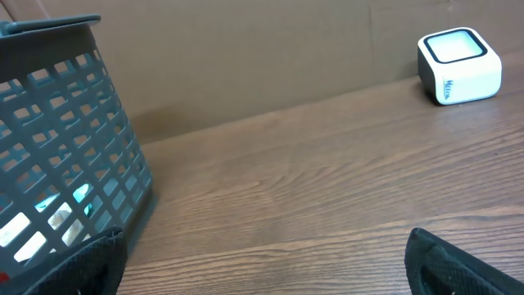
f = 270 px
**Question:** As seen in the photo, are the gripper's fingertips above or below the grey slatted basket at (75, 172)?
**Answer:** Below

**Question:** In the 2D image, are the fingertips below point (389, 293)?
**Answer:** No

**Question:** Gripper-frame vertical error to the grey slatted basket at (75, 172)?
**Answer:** 75 mm down

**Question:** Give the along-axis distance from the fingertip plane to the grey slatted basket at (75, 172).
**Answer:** 170 mm

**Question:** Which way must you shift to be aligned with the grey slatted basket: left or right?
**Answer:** Left

